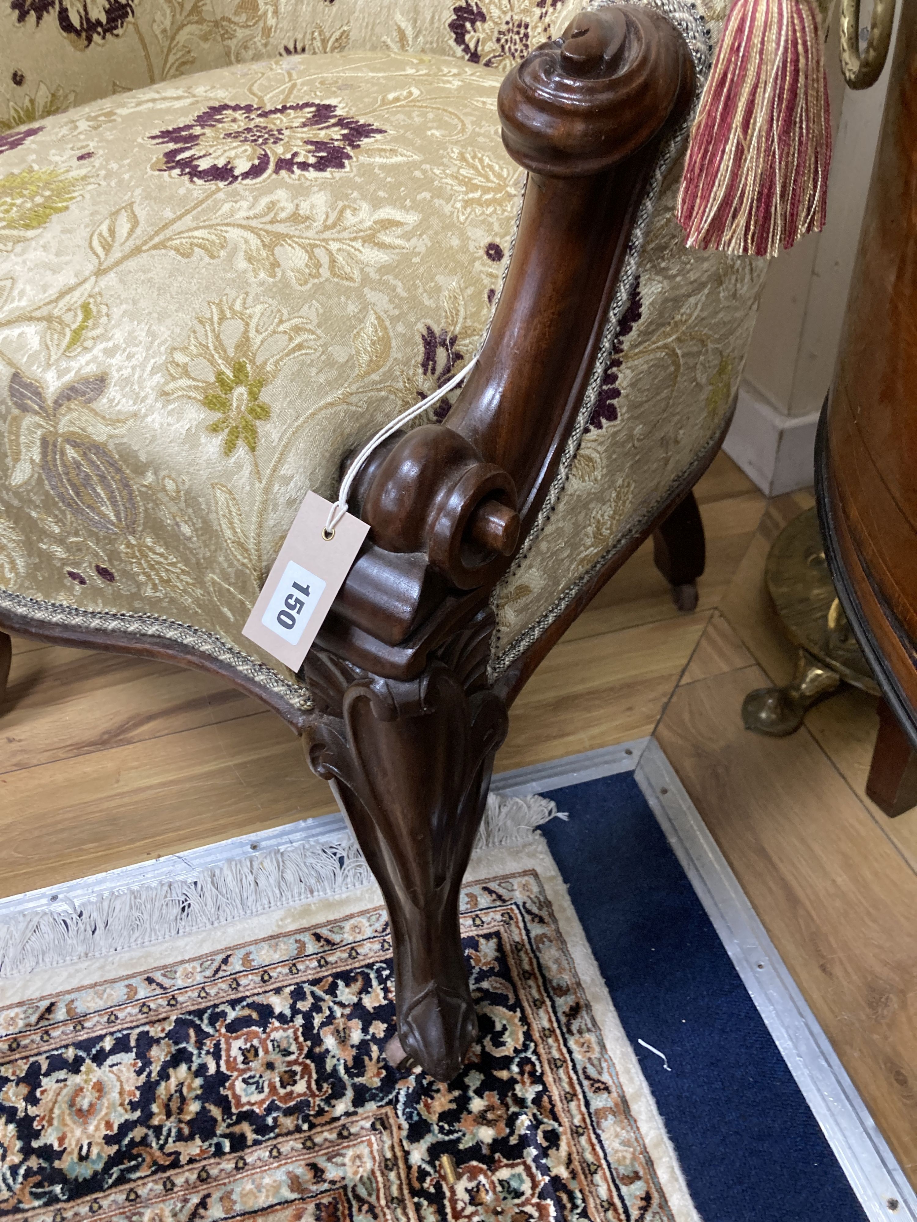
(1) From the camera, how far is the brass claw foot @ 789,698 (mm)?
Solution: 1003 mm.
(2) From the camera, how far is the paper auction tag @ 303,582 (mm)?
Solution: 582 mm.
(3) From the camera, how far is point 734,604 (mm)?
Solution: 1131 mm.
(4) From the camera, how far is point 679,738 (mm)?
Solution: 1002 mm.
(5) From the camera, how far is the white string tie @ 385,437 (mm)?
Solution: 586 mm.
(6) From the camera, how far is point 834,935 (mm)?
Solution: 864 mm.
